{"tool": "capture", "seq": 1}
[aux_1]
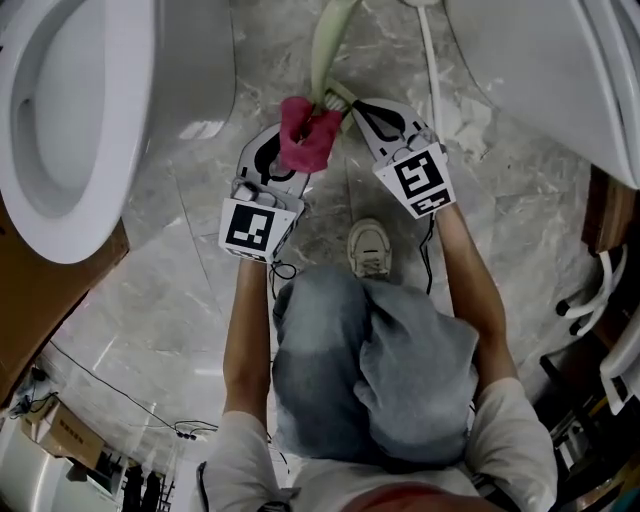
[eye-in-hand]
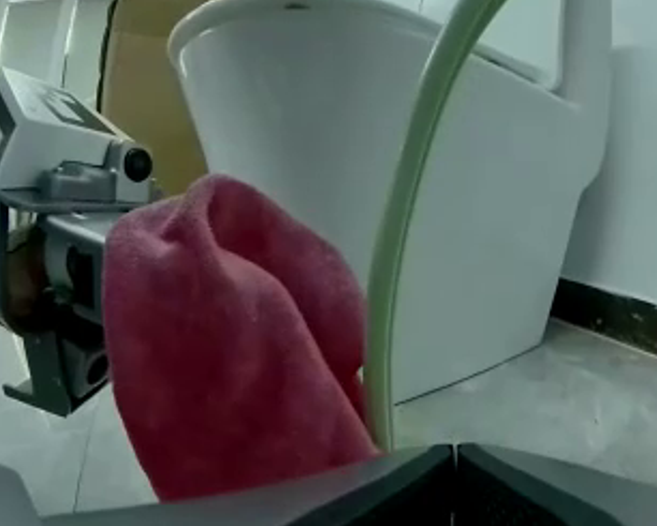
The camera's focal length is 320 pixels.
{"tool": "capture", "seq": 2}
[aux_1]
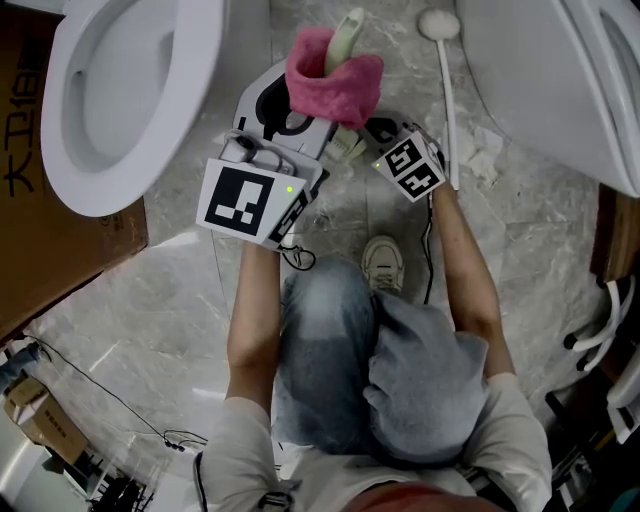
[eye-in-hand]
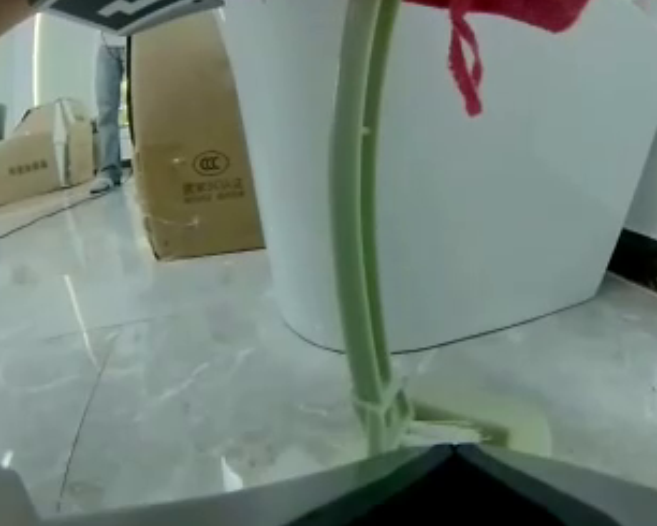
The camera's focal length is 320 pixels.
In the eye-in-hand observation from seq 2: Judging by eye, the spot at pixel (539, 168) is 0.27 m from the camera.
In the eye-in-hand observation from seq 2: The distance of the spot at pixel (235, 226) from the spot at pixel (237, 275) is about 0.10 m.
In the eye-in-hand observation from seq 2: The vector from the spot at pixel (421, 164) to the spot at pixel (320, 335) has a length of 0.19 m.
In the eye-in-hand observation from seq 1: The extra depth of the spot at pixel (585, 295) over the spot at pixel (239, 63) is 0.25 m.
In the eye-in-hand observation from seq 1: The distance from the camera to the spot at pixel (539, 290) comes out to 0.42 m.
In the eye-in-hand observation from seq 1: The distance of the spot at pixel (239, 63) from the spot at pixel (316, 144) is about 0.10 m.
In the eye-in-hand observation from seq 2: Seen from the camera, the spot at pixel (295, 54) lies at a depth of 0.22 m.
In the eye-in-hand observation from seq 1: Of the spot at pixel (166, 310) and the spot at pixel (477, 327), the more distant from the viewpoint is the spot at pixel (477, 327).
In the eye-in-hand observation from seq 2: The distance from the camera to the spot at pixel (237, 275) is 0.54 m.
